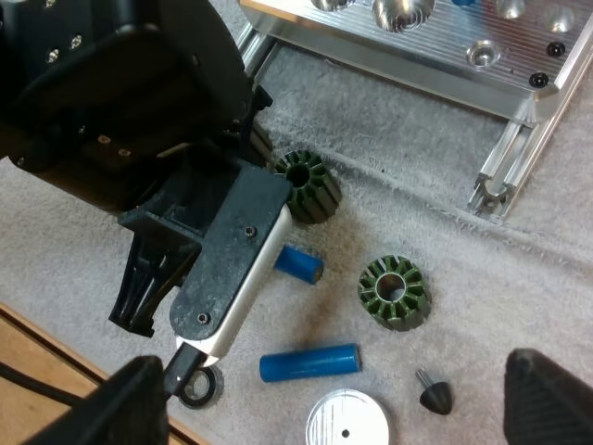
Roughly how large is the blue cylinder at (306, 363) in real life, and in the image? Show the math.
Real size ≈ 6.5 cm
Edges: (259, 370), (358, 357)
Size in pixels = √((358 − 259)² + (370 − 357)²) = 100 px
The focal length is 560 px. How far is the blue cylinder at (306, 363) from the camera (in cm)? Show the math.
Depth = focal length × real size / size in pixels = 560 × 6.5 / 100 = 36.4 cm
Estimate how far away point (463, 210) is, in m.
0.368
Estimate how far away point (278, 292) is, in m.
0.390
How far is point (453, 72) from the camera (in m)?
0.346
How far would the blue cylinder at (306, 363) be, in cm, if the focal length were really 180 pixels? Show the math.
Depth = focal length × real size / size in pixels = 180 × 6.5 / 100 = 11.7 cm
